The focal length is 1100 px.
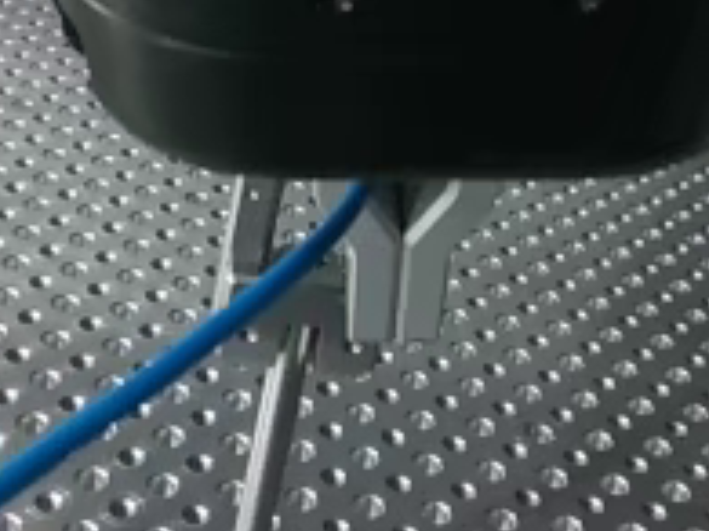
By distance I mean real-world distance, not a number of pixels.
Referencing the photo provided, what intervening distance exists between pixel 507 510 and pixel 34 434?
0.467 ft

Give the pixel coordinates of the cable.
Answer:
[78,423]

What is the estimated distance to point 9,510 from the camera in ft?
0.965

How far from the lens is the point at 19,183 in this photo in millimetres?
430

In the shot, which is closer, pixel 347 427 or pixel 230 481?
pixel 230 481

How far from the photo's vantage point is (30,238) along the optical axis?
0.400m

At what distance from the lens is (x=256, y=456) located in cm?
22.4

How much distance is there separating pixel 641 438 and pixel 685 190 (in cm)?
19.7

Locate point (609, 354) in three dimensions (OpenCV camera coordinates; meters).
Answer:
(0.093, 0.033, 0.408)

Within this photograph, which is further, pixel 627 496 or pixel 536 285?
pixel 536 285

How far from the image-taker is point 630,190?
524 millimetres

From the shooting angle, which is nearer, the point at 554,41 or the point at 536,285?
the point at 554,41

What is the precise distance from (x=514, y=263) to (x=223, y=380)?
0.147m

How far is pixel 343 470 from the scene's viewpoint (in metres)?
0.332

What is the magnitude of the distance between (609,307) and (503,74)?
0.365m

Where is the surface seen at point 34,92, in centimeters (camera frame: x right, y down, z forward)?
(-14.4, -7.8, 49.3)

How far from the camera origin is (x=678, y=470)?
1.191ft

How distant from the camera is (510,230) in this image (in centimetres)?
47.2
